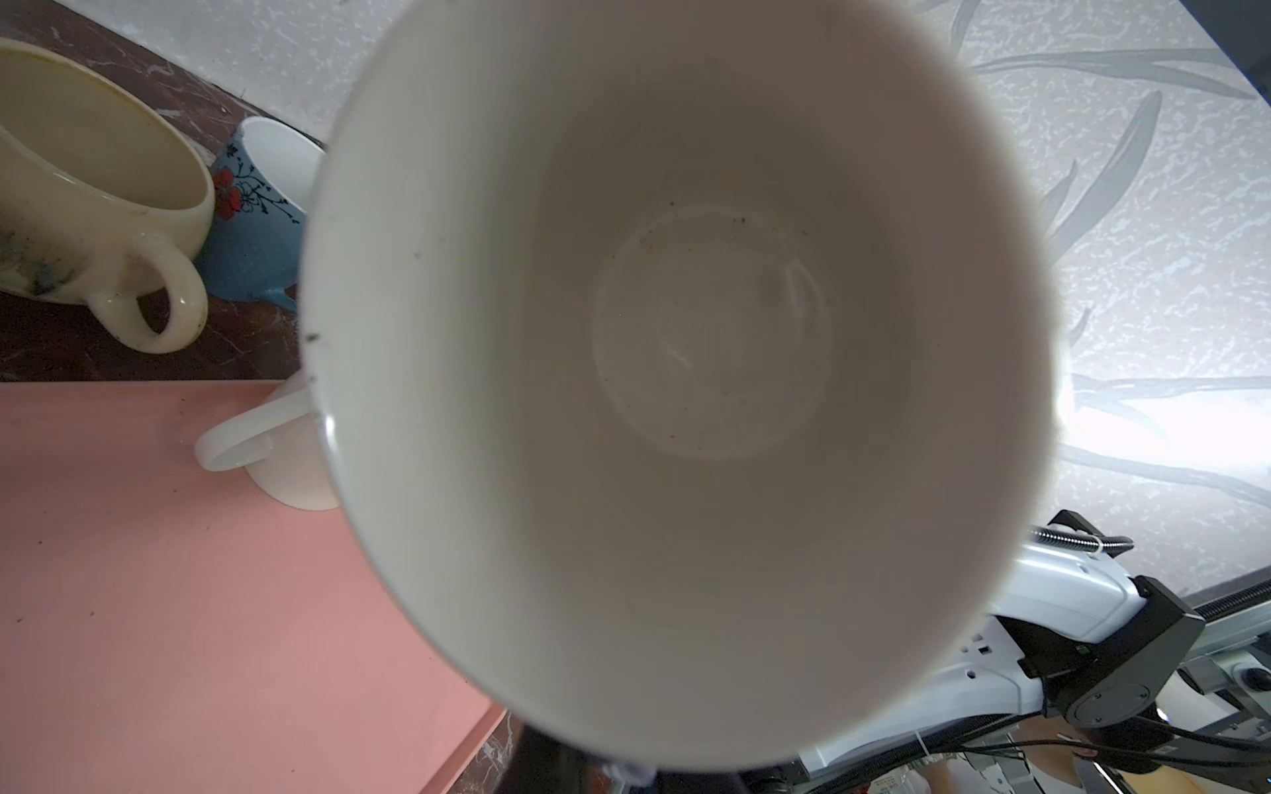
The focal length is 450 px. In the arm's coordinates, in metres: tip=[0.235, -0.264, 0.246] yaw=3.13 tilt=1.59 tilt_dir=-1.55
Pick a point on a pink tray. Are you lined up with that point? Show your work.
Pink tray: at (214, 657)
Where the gripper would land if lowered straight down: below the picture
Gap right in the picture ≈ -0.033 m
Gap up in the picture ≈ 0.087 m
Picture right, in the arm's axes = (cos(yaw), sin(yaw)) = (cos(3.13), sin(3.13)) = (-1.000, 0.012)
Picture up, in the arm's axes = (-sin(yaw), cos(yaw)) = (-0.012, -1.000)
Move = gap right × picture right + gap up × picture up = -0.033 × (-1.000, 0.012) + 0.087 × (-0.012, -1.000) = (0.032, -0.087) m
Target = tip + move = (0.235, -0.264) + (0.032, -0.087) = (0.267, -0.351) m
Distance to move = √(0.032² + (-0.087)²) = 0.093 m
Lined up (within 0.02 m)? 0.093 ≥ 0.02, so no
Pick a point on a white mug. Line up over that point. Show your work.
White mug: at (267, 439)
Where the gripper would land if lowered straight down: below the picture
Gap right in the picture ≈ -0.093 m
Gap up in the picture ≈ 0.168 m
Picture right, in the arm's axes = (cos(yaw), sin(yaw)) = (cos(3.13), sin(3.13)) = (-1.000, 0.012)
Picture up, in the arm's axes = (-sin(yaw), cos(yaw)) = (-0.012, -1.000)
Move = gap right × picture right + gap up × picture up = -0.093 × (-1.000, 0.012) + 0.168 × (-0.012, -1.000) = (0.091, -0.169) m
Target = tip + move = (0.235, -0.264) + (0.091, -0.169) = (0.326, -0.433) m
Distance to move = √(0.091² + (-0.169)²) = 0.192 m
Already lined up (within 0.02 m)? 0.192 ≥ 0.02, so no
